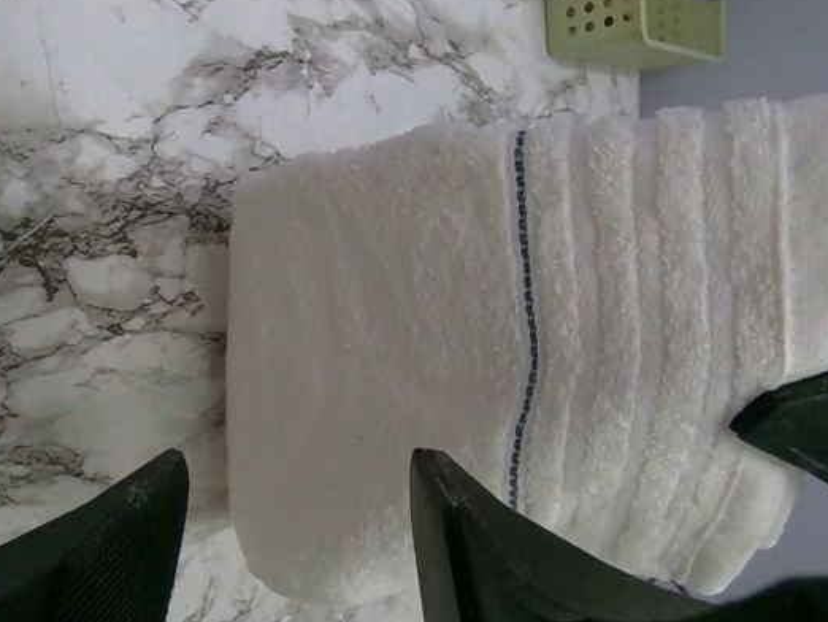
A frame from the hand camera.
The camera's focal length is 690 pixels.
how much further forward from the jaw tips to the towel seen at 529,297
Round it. 4 cm or so.
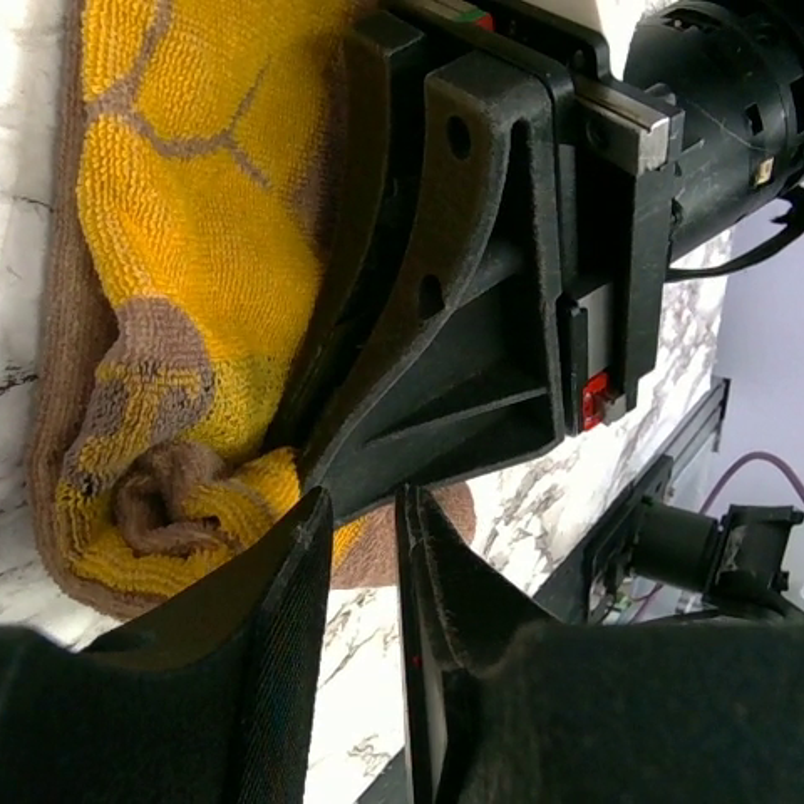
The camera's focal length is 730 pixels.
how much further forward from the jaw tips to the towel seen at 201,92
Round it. 7 cm or so.
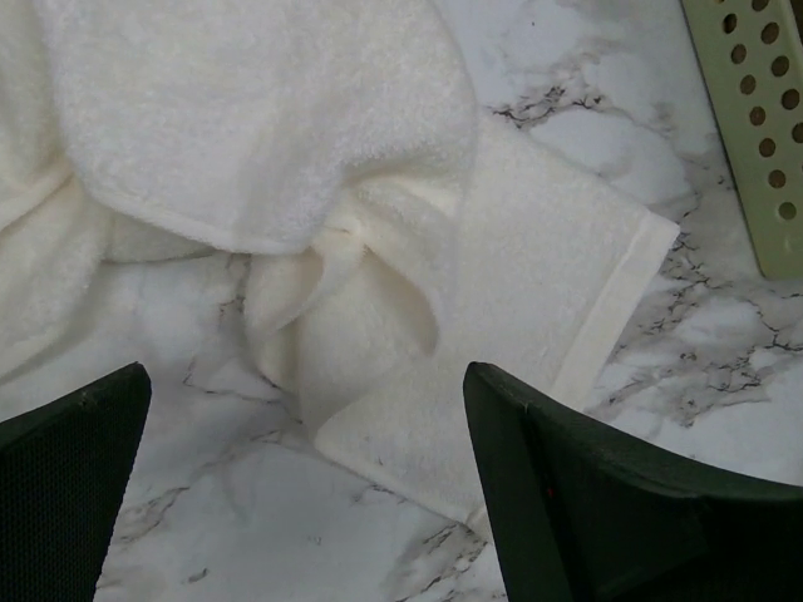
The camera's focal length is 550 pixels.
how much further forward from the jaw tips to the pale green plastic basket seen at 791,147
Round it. 11 cm or so.
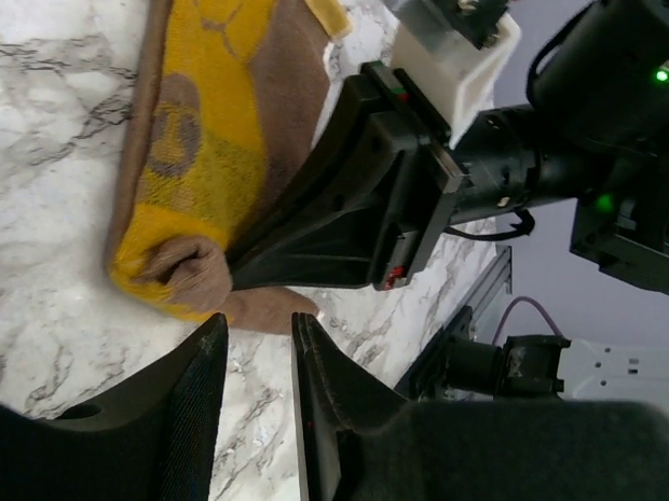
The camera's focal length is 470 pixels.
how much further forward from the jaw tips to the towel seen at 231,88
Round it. 14 cm or so.
